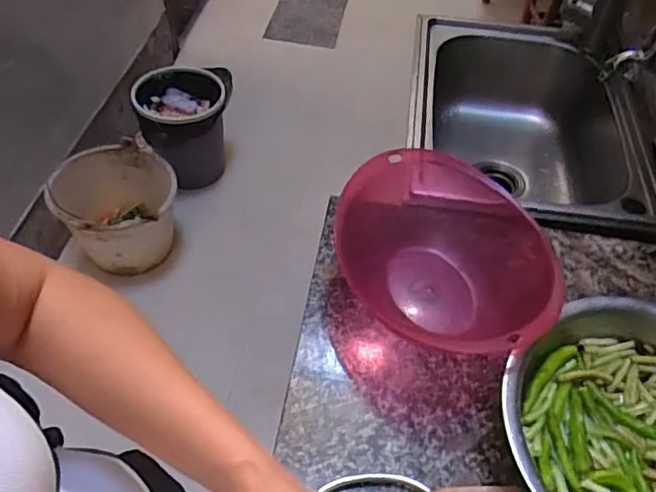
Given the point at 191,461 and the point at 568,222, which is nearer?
the point at 191,461

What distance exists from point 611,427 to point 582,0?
0.78 m

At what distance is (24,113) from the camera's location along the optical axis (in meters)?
1.64

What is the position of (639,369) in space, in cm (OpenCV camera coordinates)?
(32.5, 12.9, 58.1)

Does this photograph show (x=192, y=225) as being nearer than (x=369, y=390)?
No

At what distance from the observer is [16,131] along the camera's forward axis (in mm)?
1674

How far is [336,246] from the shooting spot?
714 millimetres

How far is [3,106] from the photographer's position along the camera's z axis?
63.43 inches

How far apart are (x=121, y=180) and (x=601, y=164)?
1189 mm

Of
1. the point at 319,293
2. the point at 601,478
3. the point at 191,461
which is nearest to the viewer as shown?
the point at 191,461

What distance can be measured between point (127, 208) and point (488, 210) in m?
1.12

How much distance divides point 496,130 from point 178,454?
39.14 inches

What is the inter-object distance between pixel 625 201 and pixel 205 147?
1109 millimetres

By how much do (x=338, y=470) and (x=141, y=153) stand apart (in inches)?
47.12

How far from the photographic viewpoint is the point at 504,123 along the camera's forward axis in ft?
3.77

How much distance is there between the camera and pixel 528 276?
2.289 feet

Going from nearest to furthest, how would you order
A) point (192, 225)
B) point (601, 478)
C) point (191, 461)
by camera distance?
point (191, 461) < point (601, 478) < point (192, 225)

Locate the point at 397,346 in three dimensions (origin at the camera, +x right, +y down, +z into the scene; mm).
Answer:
(80, 115, 635)

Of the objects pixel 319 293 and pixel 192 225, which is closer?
pixel 319 293

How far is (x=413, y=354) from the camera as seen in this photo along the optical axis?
24.76 inches

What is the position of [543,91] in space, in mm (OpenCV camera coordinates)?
(437, -314, 1145)

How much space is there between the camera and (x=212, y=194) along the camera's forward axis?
1823 millimetres

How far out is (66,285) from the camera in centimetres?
35.0
